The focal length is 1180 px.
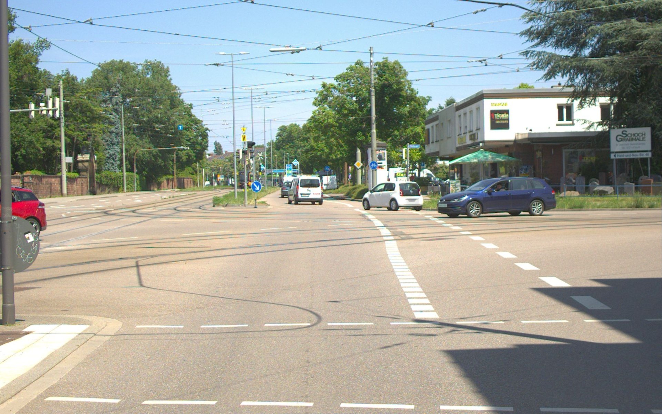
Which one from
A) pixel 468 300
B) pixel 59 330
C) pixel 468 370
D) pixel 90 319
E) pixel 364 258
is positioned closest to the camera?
pixel 468 370

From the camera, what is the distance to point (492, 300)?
14562mm

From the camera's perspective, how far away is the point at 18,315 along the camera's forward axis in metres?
12.1

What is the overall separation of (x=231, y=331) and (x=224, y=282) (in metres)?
5.36

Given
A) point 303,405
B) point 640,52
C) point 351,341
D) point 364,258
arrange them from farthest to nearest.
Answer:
point 640,52 > point 364,258 > point 351,341 > point 303,405

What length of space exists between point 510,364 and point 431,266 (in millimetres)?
10105

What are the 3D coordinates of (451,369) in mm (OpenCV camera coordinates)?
(996, 1343, 9572)

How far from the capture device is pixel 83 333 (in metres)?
11.7

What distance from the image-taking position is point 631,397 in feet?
27.6

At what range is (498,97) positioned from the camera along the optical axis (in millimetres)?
76860

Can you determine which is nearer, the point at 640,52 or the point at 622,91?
the point at 640,52

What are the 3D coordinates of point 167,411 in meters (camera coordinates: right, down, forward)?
(-1.08, 1.38, 7.87)

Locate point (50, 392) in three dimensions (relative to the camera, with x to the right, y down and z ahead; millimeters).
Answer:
(-2045, 1381, 8686)

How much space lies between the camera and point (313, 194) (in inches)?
2851

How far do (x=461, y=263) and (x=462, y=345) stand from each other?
9.93 m

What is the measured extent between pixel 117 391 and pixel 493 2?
68.6ft

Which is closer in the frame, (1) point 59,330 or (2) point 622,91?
(1) point 59,330

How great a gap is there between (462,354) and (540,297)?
467cm

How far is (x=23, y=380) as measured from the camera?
9.13 meters

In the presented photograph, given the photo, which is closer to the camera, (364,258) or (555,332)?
(555,332)

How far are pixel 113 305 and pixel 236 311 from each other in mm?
1812

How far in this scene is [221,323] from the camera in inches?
496

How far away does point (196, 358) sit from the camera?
33.8 feet
